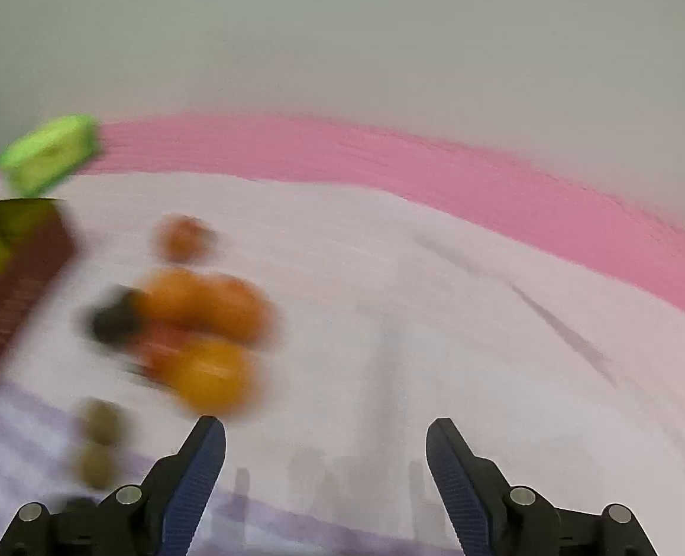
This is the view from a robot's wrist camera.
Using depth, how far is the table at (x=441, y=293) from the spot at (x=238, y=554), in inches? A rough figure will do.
7 in
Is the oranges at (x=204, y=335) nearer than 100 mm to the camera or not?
no
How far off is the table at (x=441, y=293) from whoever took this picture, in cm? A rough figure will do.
23 cm
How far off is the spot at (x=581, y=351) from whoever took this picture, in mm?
201 mm
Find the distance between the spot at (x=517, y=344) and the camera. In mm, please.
203 mm
